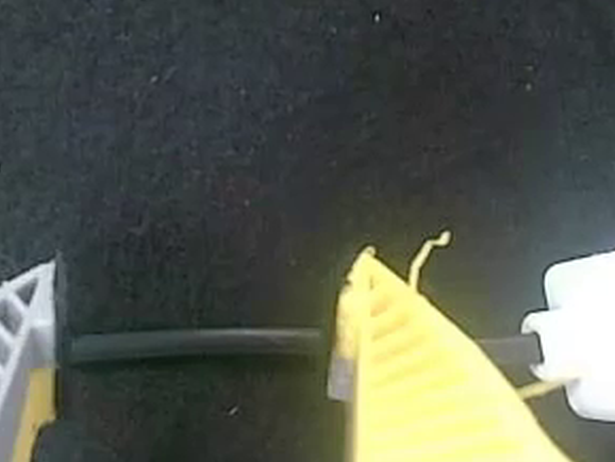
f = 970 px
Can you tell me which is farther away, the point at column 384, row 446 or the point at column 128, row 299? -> The point at column 128, row 299 is farther.
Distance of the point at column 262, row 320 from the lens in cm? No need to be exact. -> 18 centimetres or so.
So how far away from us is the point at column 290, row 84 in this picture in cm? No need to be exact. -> I'd estimate 19 centimetres.
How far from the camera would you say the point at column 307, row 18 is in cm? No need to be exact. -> It's 19 centimetres away.
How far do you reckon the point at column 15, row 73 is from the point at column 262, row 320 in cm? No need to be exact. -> 6 centimetres or so.
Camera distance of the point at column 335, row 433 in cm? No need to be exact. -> That's 17 centimetres.
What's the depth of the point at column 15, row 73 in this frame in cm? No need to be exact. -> Its depth is about 17 centimetres.
